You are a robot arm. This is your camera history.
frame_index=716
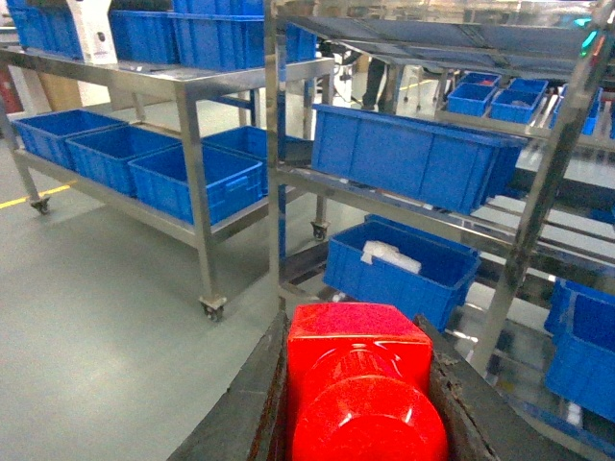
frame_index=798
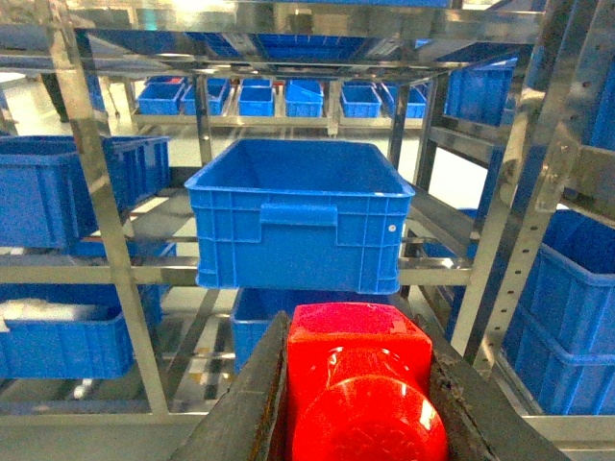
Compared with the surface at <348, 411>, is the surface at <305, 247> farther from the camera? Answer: yep
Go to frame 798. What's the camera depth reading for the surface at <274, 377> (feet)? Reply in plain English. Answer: Measured from the camera, the surface at <274, 377> is 0.2 ft away.
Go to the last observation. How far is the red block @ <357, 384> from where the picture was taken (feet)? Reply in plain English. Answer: In camera coordinates, the red block @ <357, 384> has a depth of 0.2 ft.
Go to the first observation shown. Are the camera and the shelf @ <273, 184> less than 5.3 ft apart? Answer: yep
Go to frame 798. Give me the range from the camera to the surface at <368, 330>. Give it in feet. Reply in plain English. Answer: From where the picture was taken, the surface at <368, 330> is about 0.3 ft away.
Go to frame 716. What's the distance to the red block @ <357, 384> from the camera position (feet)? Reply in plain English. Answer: The distance from the camera to the red block @ <357, 384> comes out to 0.2 ft.
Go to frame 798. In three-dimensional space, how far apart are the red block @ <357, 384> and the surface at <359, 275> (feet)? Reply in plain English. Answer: Taking depth into account, the red block @ <357, 384> and the surface at <359, 275> are 1.7 ft apart.
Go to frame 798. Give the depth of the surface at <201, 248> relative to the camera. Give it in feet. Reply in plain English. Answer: The distance from the camera to the surface at <201, 248> is 1.9 ft.
